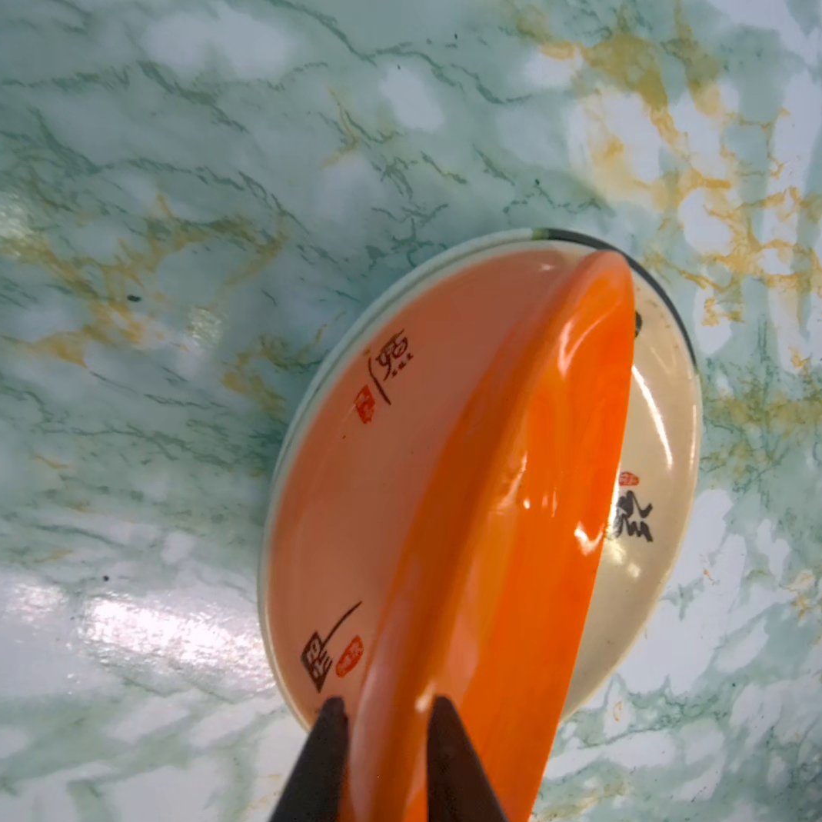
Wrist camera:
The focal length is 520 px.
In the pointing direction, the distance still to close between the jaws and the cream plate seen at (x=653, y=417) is 9.2 centimetres.
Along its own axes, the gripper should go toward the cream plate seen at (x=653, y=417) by 9.1 centimetres right and 1.5 centimetres up.
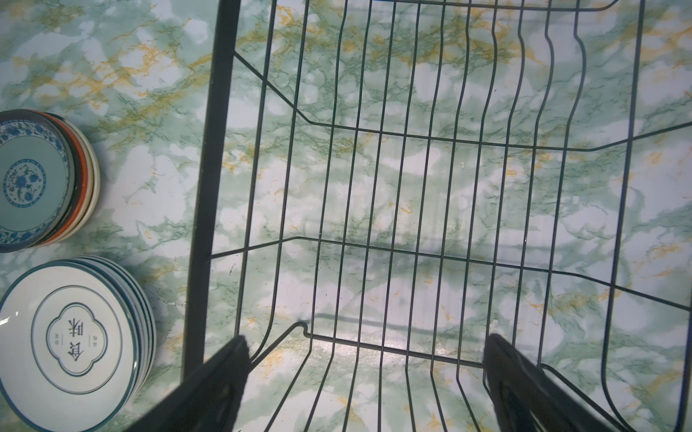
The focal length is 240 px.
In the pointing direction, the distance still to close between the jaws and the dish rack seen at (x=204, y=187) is 6.5 centimetres.
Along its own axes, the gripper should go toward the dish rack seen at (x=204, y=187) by 9.0 centimetres left and 3.8 centimetres up.
